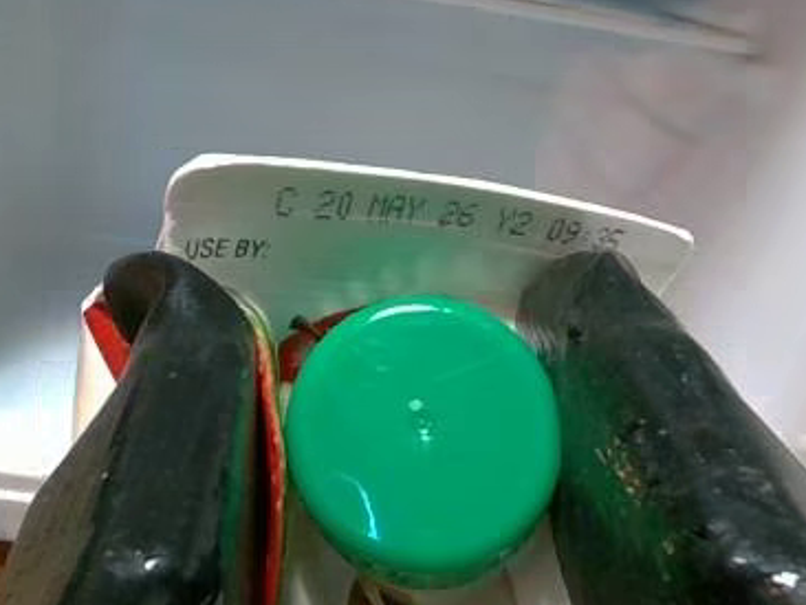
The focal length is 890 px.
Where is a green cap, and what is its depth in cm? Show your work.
Pixel: (423, 419)
Edges: (336, 329), (512, 549)
Apparent size = √((512 − 336)² + (549 − 329)²) = 282 px
True size ≈ 2.6 cm
Depth = focal length × true size ÷ apparent size = 890 × 2.6 ÷ 282 = 8.2 cm
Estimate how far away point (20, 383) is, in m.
0.369
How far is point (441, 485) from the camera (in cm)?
8.0
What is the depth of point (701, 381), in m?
0.071
